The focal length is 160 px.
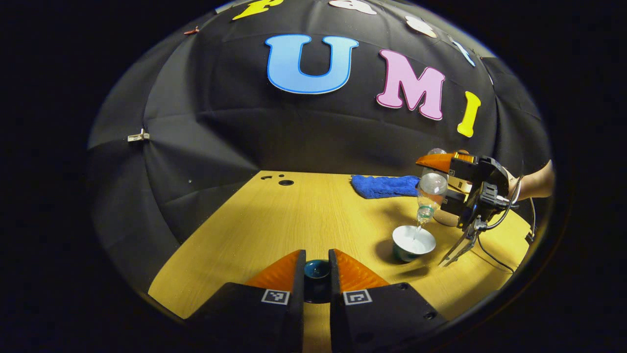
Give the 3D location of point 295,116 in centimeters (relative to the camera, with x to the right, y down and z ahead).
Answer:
(-6.1, -25.5, 50.8)

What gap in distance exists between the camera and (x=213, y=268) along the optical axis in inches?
6.47

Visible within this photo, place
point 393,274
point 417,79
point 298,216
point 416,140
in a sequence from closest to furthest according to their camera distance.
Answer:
point 393,274, point 298,216, point 417,79, point 416,140

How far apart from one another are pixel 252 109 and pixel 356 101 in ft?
1.23

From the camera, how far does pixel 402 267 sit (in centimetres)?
18.3

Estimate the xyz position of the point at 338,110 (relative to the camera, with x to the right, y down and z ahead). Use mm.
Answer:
(88, -277, 495)

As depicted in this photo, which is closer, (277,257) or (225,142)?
(277,257)

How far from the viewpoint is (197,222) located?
19.51 inches

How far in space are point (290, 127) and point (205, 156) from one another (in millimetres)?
364

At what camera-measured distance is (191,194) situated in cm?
51.4

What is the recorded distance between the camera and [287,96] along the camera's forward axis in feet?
1.52

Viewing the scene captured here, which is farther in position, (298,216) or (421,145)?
(421,145)

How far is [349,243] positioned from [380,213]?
159 mm

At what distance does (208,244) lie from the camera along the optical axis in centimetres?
21.5

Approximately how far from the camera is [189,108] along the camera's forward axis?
1.342 feet

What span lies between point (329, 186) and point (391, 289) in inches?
19.01

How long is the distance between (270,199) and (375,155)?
449mm

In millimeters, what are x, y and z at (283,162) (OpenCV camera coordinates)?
(-119, -83, 618)

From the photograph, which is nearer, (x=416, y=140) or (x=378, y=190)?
(x=378, y=190)

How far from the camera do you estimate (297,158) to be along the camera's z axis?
60.8 centimetres

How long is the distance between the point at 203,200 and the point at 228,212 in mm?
330

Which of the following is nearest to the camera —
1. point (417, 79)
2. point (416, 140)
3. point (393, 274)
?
point (393, 274)

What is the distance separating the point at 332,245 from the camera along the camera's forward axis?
0.25m
